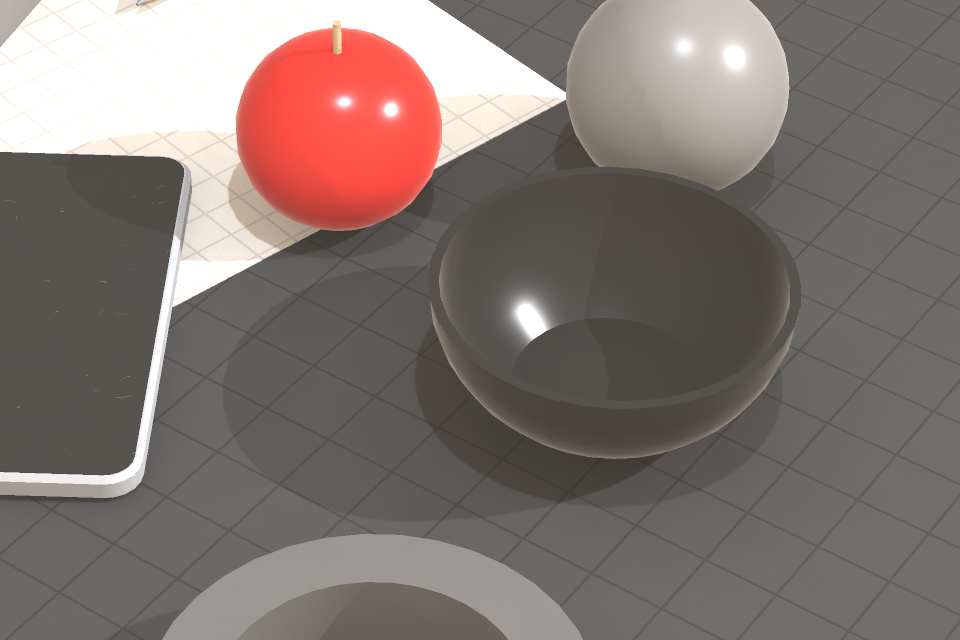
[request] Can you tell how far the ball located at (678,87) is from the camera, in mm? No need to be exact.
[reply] about 812 mm
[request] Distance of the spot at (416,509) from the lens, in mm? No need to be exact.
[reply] about 757 mm
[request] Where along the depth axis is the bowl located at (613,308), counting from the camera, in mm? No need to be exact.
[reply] about 810 mm
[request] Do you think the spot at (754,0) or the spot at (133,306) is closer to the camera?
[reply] the spot at (133,306)
